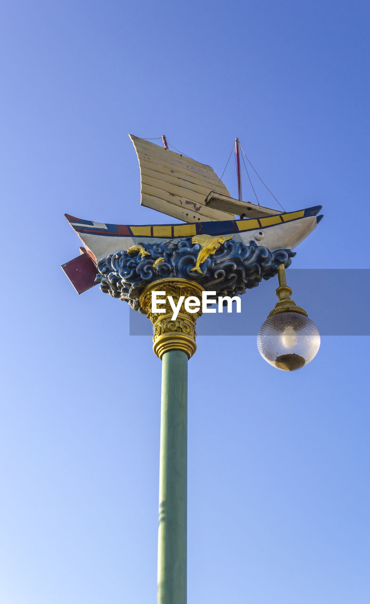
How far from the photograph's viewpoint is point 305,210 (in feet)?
30.8

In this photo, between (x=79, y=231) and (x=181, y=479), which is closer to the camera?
(x=181, y=479)

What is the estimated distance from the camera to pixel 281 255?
885cm

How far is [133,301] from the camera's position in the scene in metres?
8.63

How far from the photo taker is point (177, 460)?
22.8 feet

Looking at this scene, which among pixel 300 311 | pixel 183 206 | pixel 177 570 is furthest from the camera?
pixel 183 206

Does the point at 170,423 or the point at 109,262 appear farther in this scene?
the point at 109,262

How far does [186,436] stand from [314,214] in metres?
3.80

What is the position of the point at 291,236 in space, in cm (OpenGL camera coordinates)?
(139, 86, -906)

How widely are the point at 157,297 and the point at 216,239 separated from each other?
1.06 metres

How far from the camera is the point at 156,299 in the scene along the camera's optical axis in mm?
8352

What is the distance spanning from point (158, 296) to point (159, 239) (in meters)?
0.87

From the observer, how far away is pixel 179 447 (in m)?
7.05

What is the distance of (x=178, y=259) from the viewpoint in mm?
8492

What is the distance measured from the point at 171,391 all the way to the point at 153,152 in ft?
18.5

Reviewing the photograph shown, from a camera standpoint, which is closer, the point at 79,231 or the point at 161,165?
the point at 79,231

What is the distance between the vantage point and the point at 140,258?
28.0 ft

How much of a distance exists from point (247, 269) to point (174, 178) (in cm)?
319

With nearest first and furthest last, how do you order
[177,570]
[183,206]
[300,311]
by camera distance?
[177,570]
[300,311]
[183,206]

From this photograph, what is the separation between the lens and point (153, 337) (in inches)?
323

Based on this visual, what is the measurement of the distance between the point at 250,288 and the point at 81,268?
2.38 metres

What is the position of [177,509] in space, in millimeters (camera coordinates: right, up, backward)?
(-73, -2005, -6660)

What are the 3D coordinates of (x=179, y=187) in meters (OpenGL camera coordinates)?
(-0.09, 1.82, -10.99)
